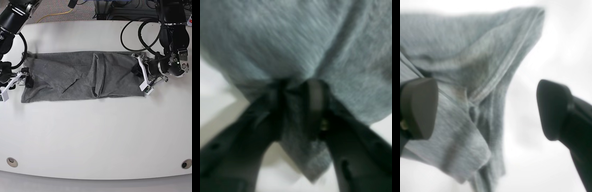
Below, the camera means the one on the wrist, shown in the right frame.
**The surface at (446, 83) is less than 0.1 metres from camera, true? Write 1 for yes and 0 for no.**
0

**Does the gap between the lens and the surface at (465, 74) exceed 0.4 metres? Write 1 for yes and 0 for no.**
0

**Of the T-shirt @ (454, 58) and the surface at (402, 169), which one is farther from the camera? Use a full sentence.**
Of the surface at (402, 169) and the T-shirt @ (454, 58), the more remote from the camera is the surface at (402, 169).

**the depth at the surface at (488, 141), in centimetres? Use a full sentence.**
Relative to the camera, the surface at (488, 141) sits at a depth of 15.2 centimetres.

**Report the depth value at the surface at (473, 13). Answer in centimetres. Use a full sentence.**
From where the picture was taken, the surface at (473, 13) is about 18.0 centimetres away.

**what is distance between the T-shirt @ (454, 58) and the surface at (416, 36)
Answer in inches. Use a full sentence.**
As the crow flies, the T-shirt @ (454, 58) to the surface at (416, 36) is 2.1 inches.

